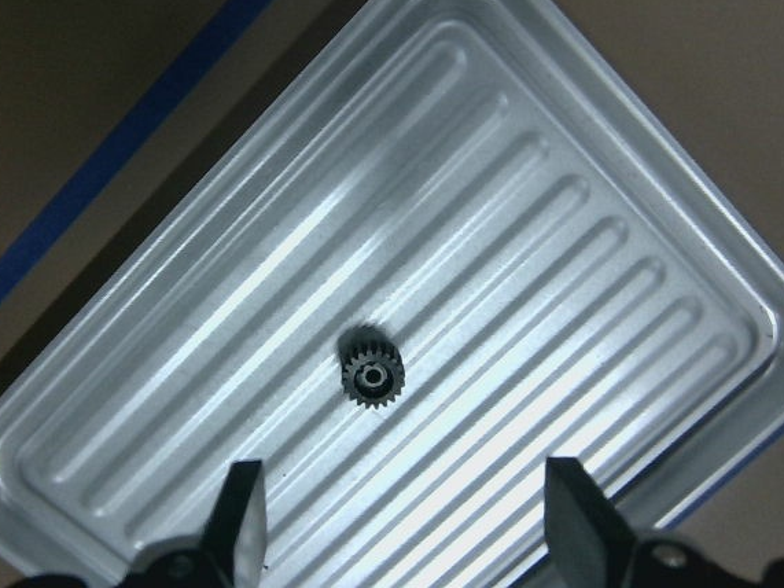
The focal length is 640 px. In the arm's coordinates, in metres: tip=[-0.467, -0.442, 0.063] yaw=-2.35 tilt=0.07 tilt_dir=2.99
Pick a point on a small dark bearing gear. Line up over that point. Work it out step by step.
Small dark bearing gear: pixel (370, 377)
Where the gripper would land: (383, 398)
Error right in the picture ≈ -0.004 m
Error up in the picture ≈ 0.006 m
Picture right, in the arm's axes = (cos(yaw), sin(yaw)) = (cos(-2.35), sin(-2.35)) = (-0.703, -0.711)
Picture up, in the arm's axes = (-sin(yaw), cos(yaw)) = (0.711, -0.703)
Move = error right * picture right + error up * picture up = -0.004 * (-0.703, -0.711) + 0.006 * (0.711, -0.703) = (0.007, -0.001) m
New position = tip + move = (-0.467, -0.442) + (0.007, -0.001) = (-0.460, -0.443) m
Length of the move = sqrt(0.007^2 + (-0.001)^2) = 0.007 m
Lined up before moving (within 0.02 m)? 0.007 < 0.02, so yes
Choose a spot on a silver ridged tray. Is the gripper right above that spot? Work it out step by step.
Silver ridged tray: pixel (558, 136)
Where the gripper would land: (383, 398)
Error right in the picture ≈ 0.059 m
Error up in the picture ≈ 0.087 m
Picture right, in the arm's axes = (cos(yaw), sin(yaw)) = (cos(-2.35), sin(-2.35)) = (-0.703, -0.711)
Picture up, in the arm's axes = (-sin(yaw), cos(yaw)) = (0.711, -0.703)
Move = error right * picture right + error up * picture up = 0.059 * (-0.703, -0.711) + 0.087 * (0.711, -0.703) = (0.020, -0.103) m
New position = tip + move = (-0.467, -0.442) + (0.020, -0.103) = (-0.447, -0.545) m
Length of the move = sqrt(0.020^2 + (-0.103)^2) = 0.105 m
Lined up (within 0.02 m)? 0.105 >= 0.02, so no
